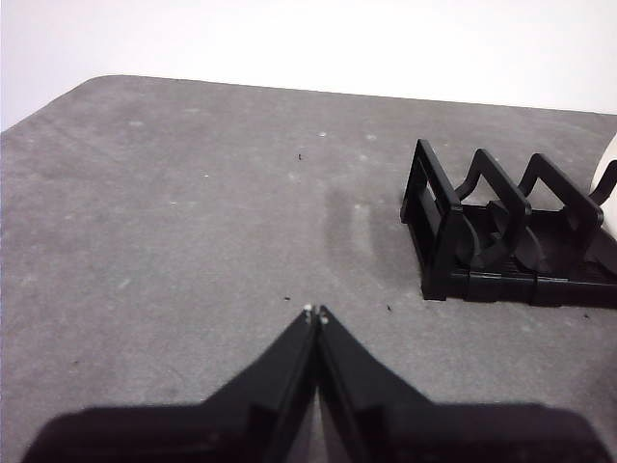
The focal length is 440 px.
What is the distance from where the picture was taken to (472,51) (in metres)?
0.715

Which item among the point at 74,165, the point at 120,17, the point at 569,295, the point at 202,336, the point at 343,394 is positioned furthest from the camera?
the point at 120,17

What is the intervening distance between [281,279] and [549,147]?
468mm

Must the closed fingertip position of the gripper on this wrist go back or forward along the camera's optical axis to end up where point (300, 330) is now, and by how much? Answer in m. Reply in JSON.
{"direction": "back", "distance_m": 0.020}

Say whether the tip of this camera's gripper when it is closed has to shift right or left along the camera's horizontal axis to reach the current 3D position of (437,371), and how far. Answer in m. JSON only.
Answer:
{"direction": "right", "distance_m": 0.075}

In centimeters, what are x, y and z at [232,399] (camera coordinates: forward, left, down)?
(8.0, 1.5, 3.0)

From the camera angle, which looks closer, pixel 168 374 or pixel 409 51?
pixel 168 374

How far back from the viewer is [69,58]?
2.343 feet

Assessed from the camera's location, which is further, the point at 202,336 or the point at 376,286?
the point at 376,286

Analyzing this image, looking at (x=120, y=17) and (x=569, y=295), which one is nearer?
(x=569, y=295)

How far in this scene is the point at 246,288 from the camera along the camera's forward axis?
318mm

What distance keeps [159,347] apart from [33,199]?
0.750ft

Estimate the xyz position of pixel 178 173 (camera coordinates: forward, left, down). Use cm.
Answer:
(46.1, 14.4, -6.2)

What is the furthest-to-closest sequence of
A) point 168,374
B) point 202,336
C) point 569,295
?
1. point 569,295
2. point 202,336
3. point 168,374

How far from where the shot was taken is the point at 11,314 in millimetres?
280

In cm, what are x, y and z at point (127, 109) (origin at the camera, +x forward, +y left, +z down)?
(61.0, 26.1, -17.0)

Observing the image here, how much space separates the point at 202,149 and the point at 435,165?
11.45 inches

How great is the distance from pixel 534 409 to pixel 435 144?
0.565m

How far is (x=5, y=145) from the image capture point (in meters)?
0.488

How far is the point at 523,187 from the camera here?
39.3 centimetres

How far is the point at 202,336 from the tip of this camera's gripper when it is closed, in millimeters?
166

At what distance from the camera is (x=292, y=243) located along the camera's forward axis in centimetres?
37.0

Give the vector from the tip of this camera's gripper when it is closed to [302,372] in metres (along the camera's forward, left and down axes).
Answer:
(-0.034, 0.003, 0.005)

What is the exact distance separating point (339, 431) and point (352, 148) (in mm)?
492

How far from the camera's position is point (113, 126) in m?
0.552

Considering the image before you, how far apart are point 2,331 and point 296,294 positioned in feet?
0.607

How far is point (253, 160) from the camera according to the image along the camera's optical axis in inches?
19.71
